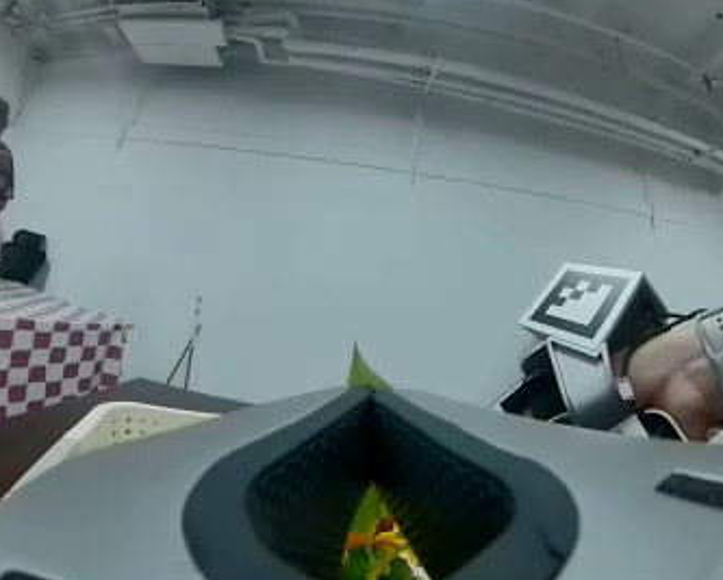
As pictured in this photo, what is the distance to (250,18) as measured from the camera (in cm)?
183.6

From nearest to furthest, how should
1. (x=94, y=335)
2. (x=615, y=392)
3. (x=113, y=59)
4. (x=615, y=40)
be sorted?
(x=615, y=392), (x=94, y=335), (x=615, y=40), (x=113, y=59)

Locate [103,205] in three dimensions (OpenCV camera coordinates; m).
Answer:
(-2.120, -0.590, 2.241)

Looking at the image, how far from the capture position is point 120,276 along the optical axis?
220.8cm

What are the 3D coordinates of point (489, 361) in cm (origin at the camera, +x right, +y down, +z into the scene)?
(90.2, 53.5, 228.9)

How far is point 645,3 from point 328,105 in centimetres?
298.0

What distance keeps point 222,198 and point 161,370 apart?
131.8cm

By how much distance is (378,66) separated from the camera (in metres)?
1.969

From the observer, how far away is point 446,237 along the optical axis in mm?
2344

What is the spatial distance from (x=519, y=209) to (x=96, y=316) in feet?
9.239

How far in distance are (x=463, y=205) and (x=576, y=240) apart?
3.363 feet

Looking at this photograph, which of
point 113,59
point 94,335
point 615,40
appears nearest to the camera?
point 94,335

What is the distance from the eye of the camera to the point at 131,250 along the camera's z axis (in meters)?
2.228

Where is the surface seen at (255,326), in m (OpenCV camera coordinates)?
(-0.725, 0.266, 2.243)

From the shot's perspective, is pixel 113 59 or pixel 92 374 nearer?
pixel 92 374

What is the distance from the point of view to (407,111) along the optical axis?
241.2 cm

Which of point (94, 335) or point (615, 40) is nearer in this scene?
point (94, 335)

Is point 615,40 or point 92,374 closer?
point 92,374

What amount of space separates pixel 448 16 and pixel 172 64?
2534 millimetres

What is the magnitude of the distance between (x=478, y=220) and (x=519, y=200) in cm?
41.9

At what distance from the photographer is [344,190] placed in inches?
92.27

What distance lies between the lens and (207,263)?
225.6 cm

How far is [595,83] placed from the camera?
7.668 ft
